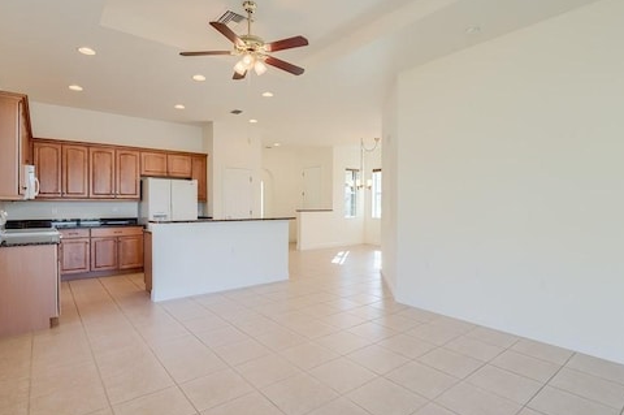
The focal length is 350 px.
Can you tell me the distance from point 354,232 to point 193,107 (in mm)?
6109

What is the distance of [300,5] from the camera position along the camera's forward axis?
10.6ft

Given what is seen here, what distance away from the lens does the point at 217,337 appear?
11.0 ft

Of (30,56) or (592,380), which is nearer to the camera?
(592,380)

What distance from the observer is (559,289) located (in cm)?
312

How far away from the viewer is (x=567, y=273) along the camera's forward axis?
121 inches

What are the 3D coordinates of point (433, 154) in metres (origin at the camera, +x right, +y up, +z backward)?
(1.40, 0.61, -4.08)

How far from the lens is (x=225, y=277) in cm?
515

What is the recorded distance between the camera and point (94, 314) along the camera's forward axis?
3997mm

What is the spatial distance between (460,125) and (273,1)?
226cm

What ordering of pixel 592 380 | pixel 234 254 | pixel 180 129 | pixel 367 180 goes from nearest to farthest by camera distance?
pixel 592 380 → pixel 234 254 → pixel 180 129 → pixel 367 180

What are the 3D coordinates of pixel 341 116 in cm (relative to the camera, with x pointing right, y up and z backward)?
(54, 169, -656)

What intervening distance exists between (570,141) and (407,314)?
7.68 ft

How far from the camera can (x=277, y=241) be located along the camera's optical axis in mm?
5762

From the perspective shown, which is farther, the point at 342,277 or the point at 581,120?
the point at 342,277

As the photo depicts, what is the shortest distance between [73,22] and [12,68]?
180cm

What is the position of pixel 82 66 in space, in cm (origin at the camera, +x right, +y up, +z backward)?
(-275, 168, -420)

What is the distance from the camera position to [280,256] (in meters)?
5.79

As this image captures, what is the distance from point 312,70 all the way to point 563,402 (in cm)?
392

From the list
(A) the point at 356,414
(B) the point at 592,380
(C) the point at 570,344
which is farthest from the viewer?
(C) the point at 570,344

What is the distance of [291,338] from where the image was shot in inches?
130

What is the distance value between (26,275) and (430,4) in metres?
4.47

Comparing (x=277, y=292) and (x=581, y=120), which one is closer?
(x=581, y=120)
